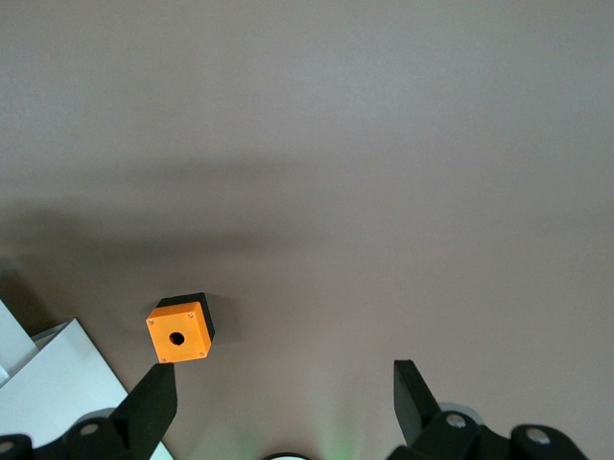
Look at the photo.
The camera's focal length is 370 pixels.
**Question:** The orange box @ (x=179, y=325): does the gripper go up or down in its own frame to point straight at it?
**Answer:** Shift down.

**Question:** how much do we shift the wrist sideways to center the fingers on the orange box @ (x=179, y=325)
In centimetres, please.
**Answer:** I'd say 17.1 centimetres to the left.

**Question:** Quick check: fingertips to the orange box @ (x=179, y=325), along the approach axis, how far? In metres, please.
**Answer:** 0.357 metres forward.

